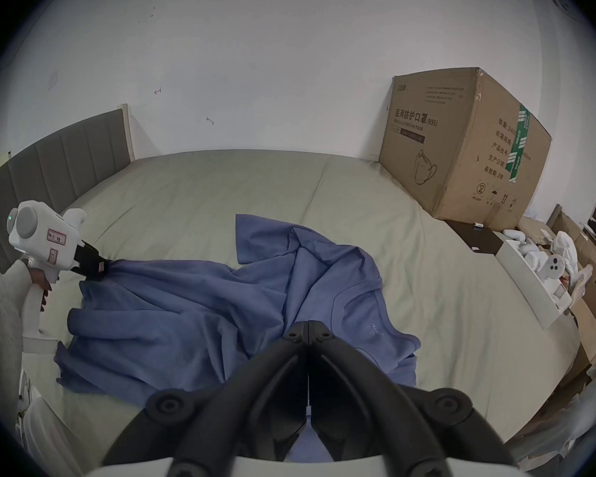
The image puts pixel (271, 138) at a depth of 38 in.
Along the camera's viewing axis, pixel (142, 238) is 14 in out.
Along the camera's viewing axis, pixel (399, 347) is 8 in out.
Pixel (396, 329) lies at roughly 9 in from the camera.
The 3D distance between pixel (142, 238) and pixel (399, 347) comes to 20 in.
